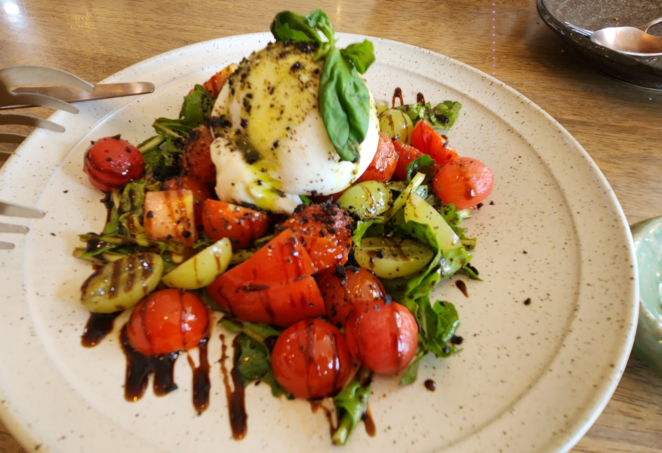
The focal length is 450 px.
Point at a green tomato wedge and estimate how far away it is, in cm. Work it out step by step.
Pixel: (122, 283)
Edges: (83, 303), (163, 261)
Size in pixels = sqrt((163 - 83)**2 + (303 - 261)**2) = 90 px
True size ~ 3.6 cm
Distance from the camera = focal length * true size / size in pixels = 450 * 3.6 / 90 = 18.0 cm
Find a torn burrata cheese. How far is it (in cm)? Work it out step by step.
Pixel: (279, 133)
Edges: (264, 48), (293, 210)
Size in pixels = sqrt((293 - 264)**2 + (210 - 48)**2) = 165 px
True size ~ 7.2 cm
Distance from the camera = focal length * true size / size in pixels = 450 * 7.2 / 165 = 19.6 cm
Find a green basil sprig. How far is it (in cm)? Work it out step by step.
Pixel: (334, 79)
Edges: (306, 14), (359, 154)
Size in pixels = sqrt((359 - 306)**2 + (154 - 14)**2) = 150 px
True size ~ 6.0 cm
Distance from the camera = focal length * true size / size in pixels = 450 * 6.0 / 150 = 18.0 cm
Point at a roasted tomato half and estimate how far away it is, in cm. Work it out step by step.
Pixel: (311, 360)
Edges: (284, 331), (340, 389)
Size in pixels = sqrt((340 - 284)**2 + (389 - 331)**2) = 81 px
True size ~ 2.9 cm
Distance from the camera = focal length * true size / size in pixels = 450 * 2.9 / 81 = 16.1 cm
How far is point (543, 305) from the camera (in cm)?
18.3
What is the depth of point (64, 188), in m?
0.209
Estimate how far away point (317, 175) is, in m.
0.197
